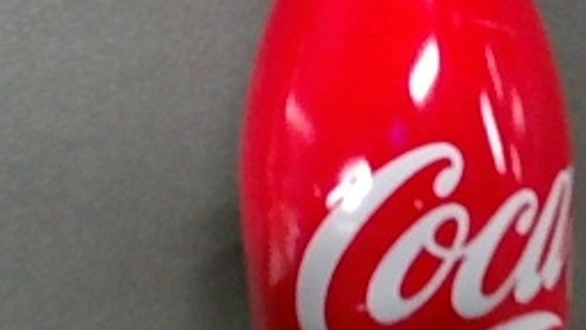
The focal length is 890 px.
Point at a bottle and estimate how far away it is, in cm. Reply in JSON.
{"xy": [408, 156], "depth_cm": 11.1}
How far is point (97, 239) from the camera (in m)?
0.171
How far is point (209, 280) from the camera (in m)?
0.172
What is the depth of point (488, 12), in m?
0.117
